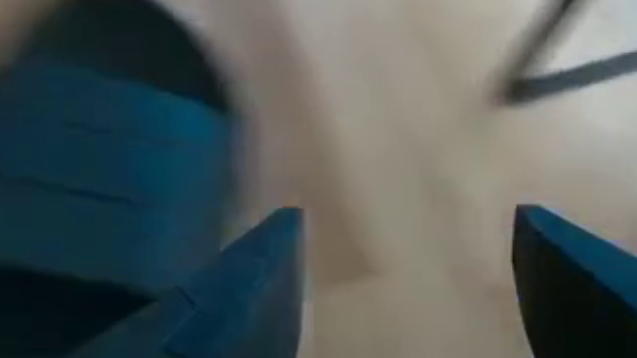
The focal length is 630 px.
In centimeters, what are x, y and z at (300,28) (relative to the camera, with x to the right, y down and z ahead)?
(-0.8, -7.4, 30.5)

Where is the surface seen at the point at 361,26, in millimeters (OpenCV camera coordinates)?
(22, -77, 312)

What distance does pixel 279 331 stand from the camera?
0.087 m

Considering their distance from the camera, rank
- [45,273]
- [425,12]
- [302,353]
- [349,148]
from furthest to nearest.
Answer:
1. [425,12]
2. [349,148]
3. [302,353]
4. [45,273]

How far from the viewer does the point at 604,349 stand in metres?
0.074

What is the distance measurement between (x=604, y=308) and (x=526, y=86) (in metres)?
0.261

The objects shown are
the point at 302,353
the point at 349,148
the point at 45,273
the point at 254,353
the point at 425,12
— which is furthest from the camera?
the point at 425,12

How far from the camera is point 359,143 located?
28.0 centimetres

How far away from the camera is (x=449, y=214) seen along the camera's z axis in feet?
0.891

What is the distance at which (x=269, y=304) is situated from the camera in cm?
7.9

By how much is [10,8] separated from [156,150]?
0.126m

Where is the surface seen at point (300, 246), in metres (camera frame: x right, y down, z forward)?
(-0.002, 0.010, 0.097)

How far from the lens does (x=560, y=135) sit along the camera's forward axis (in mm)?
305

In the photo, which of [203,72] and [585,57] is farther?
[585,57]

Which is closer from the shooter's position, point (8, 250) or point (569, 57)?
point (8, 250)

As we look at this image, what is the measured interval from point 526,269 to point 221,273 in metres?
0.047

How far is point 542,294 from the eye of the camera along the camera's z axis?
91mm

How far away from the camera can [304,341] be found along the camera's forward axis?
23.6 cm

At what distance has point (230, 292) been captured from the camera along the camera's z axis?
0.074 m

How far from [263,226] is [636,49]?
1.063 feet

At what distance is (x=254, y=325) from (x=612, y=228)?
0.255 m

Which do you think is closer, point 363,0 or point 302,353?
point 302,353

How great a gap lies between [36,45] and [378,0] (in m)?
0.168
